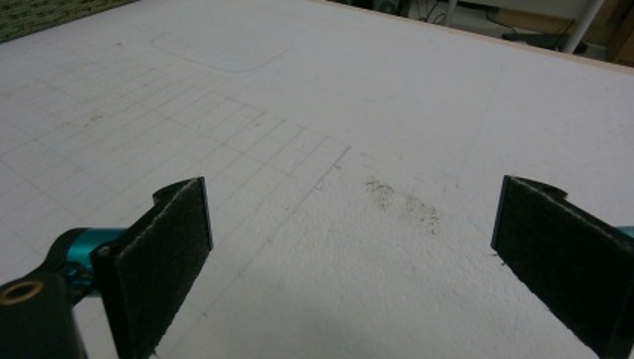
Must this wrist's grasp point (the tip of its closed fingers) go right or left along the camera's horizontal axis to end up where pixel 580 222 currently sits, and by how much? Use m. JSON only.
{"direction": "right", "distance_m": 0.048}

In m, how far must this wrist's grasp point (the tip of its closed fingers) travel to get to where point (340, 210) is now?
0.08

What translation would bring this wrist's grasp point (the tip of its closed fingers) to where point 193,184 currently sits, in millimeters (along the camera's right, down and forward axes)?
(-42, -5, -25)

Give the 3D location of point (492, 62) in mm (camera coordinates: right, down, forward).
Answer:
(184, -123, 339)

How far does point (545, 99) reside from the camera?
288 mm

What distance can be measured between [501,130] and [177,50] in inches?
12.66

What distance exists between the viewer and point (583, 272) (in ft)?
0.23

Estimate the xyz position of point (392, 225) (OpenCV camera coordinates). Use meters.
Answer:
(0.044, 0.026, 0.187)

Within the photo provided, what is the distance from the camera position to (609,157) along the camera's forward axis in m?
0.23

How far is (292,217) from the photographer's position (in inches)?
7.45

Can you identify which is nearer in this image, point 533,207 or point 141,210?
point 533,207

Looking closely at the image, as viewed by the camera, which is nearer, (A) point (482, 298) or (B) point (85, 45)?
(A) point (482, 298)

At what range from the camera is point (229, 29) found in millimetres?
387

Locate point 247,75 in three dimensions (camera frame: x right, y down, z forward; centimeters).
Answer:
(-6.6, -9.8, 30.7)

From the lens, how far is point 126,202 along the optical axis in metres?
0.19

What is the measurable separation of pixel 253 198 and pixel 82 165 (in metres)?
0.12

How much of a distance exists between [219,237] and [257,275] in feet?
0.11

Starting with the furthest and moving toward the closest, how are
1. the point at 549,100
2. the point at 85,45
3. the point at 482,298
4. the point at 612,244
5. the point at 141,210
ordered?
the point at 85,45, the point at 549,100, the point at 141,210, the point at 482,298, the point at 612,244

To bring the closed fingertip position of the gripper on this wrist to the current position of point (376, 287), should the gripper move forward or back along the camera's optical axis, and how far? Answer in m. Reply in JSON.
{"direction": "forward", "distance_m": 0.047}

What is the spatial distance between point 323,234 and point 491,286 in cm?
8.8

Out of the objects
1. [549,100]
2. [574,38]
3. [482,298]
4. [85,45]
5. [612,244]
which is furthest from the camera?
[574,38]

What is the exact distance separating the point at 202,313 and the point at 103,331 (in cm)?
4.2

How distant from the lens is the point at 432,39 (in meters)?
0.38

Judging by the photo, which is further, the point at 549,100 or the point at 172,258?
the point at 549,100

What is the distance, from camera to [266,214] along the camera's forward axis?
19.0 cm

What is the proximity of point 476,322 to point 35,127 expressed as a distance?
0.32 meters

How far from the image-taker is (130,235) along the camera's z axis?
6.4cm
